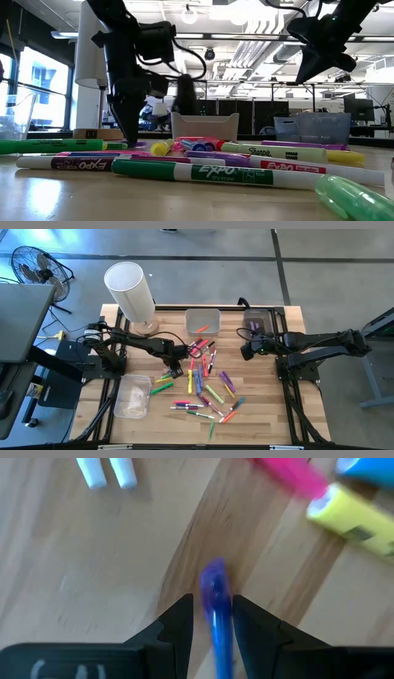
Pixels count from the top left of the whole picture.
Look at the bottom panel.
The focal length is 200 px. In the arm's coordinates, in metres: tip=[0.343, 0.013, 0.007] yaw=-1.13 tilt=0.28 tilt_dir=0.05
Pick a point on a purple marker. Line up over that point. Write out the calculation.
Purple marker: at (215, 605)
Spot straight below the gripper: (217, 605)
Gap right in the image ~ -0.001 m
Gap up in the image ~ 0.000 m
Image right, in the arm's axes = (cos(yaw), sin(yaw)) = (cos(-1.13), sin(-1.13)) = (0.427, -0.904)
Image up, in the arm's axes = (-sin(yaw), cos(yaw)) = (0.904, 0.427)
Move = gap right * image right + gap up * image up = -0.001 * (0.427, -0.904) + 0.000 * (0.904, 0.427) = (0.000, 0.001) m
New position = tip + move = (0.343, 0.013) + (0.000, 0.001) = (0.343, 0.014) m
Distance to move = sqrt(0.000**2 + 0.001**2) = 0.001 m
Lined up before the move (within 0.02 m)? 0.001 < 0.02, so yes
